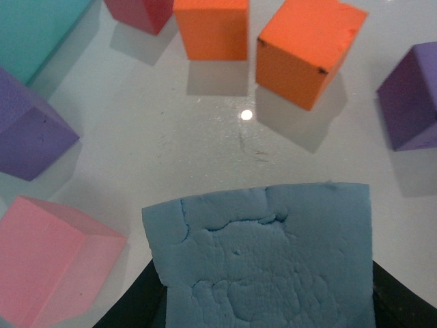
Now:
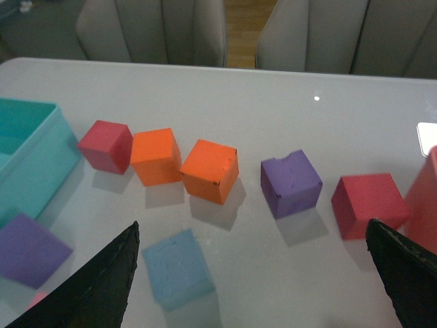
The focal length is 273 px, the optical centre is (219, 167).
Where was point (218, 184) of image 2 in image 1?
[326, 72]
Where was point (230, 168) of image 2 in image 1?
[347, 48]
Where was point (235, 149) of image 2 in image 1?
[363, 14]
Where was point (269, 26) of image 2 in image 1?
out of view
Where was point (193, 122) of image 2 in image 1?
out of view
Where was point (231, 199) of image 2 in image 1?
[323, 104]
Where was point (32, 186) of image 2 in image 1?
[15, 26]
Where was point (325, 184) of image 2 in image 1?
out of view
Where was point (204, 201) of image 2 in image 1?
[279, 100]
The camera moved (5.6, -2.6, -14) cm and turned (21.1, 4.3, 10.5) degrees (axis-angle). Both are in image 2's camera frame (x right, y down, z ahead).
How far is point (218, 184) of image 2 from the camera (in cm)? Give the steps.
Match in image 1: (326, 72)
Lens distortion: small
With the camera's turn undone = (326, 72) rotated by (-21.1, -4.3, -10.5) degrees = (288, 162)
Parallax in x = 288 - 218 = 70 px
Pixels from centre = 288 - 219 = 69 px
Depth = (focal length * move right - pixels from centre * move ahead) / parallax = (273 * 5.6 - 69 * (-14)) / 70 = (1528.8 - (-966)) / 70 = 2494.8 / 70 = 35.6 cm
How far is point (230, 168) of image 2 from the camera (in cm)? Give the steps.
Match in image 1: (347, 48)
Lens distortion: small
With the camera's turn undone = (347, 48) rotated by (-21.1, -4.3, -10.5) degrees = (300, 140)
Parallax in x = 300 - 230 = 70 px
Pixels from centre = 300 - 219 = 81 px
Depth = (focal length * move right - pixels from centre * move ahead) / parallax = (273 * 5.6 - 81 * (-14)) / 70 = (1528.8 - (-1134)) / 70 = 2662.8 / 70 = 38.0 cm
